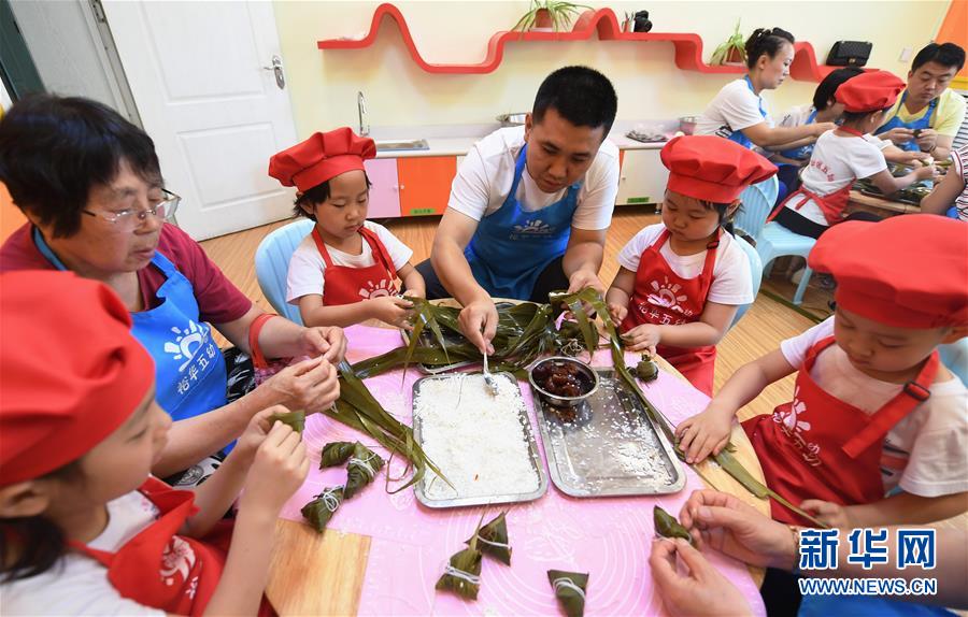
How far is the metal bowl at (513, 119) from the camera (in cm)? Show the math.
Endpoints: (497, 119), (525, 118)
Physical size ≈ 29.4 cm
Apparent size = √((525 − 497)² + (119 − 118)²) = 28 px
Focal length ≈ 470 px
Depth = focal length × physical size ÷ apparent size = 470 × 29.4 ÷ 28 = 493.5 cm
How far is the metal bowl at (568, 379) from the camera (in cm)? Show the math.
Endpoints: (528, 381), (599, 381)
Physical size ≈ 19.0 cm
Apparent size = 599 − 528 = 71 px
Depth = focal length × physical size ÷ apparent size = 470 × 19.0 ÷ 71 = 125.8 cm
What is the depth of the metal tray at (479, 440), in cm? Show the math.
Endpoints: (477, 373), (477, 506)
Physical size ≈ 27.5 cm
Apparent size = 506 − 373 = 133 px
Depth = focal length × physical size ÷ apparent size = 470 × 27.5 ÷ 133 = 97.2 cm
